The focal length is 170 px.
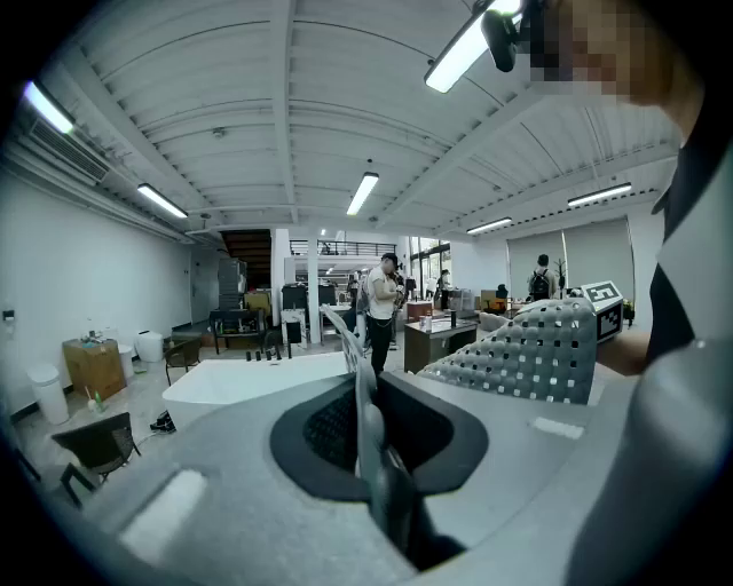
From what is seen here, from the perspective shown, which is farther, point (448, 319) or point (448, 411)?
point (448, 319)

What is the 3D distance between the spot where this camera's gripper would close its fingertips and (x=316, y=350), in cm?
312.6

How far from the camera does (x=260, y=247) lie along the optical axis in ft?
11.708

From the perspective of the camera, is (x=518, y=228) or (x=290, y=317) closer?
(x=290, y=317)

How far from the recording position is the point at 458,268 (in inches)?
188.59

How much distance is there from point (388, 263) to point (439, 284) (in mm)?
3208

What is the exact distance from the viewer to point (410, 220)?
3.682m

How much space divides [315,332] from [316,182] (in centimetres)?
277.3

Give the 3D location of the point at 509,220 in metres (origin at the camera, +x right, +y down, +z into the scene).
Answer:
(2.798, -1.394, 2.773)

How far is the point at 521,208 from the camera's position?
259.6 cm

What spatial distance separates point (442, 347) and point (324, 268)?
337.9cm

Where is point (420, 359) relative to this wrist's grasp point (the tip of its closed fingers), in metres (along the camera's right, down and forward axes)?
(0.542, 0.706, 1.626)

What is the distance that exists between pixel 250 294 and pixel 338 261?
2.139 metres

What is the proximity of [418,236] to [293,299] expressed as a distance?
10.541 ft

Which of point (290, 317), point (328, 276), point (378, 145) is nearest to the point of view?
point (378, 145)

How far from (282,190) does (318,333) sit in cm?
275.1

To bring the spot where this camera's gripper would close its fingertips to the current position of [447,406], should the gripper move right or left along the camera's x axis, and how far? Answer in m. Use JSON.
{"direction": "right", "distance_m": 0.028}

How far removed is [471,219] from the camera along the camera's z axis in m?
3.335

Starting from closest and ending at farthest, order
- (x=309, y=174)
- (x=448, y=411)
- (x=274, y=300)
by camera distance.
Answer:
(x=448, y=411)
(x=309, y=174)
(x=274, y=300)

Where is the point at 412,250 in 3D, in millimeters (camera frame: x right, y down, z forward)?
(1236, -1133, 4785)

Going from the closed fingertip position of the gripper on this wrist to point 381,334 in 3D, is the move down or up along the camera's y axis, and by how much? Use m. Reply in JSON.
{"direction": "down", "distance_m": 0.417}

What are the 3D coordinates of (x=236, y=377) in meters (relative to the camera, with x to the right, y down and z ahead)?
(-0.760, 0.502, 0.778)

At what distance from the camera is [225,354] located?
2.381m

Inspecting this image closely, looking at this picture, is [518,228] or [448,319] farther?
[518,228]

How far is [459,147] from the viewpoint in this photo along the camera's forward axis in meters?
1.446

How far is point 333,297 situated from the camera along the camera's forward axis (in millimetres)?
3741

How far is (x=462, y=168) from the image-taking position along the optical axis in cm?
189.6
